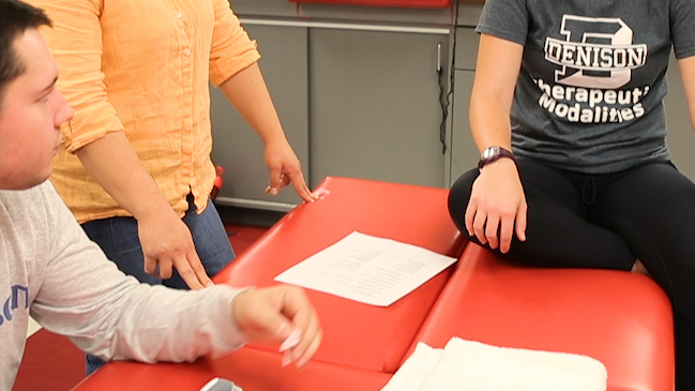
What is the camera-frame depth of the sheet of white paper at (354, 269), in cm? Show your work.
Opposite edges: (275, 280), (456, 259)
Real span across the line of sight ≈ 30.6 cm
Span in the image = √((456 − 275)² + (280 − 259)²) = 182 px
Focal length ≈ 960 px
Distance from the camera = focal length × real span / span in the image = 960 × 30.6 / 182 = 161.4 cm
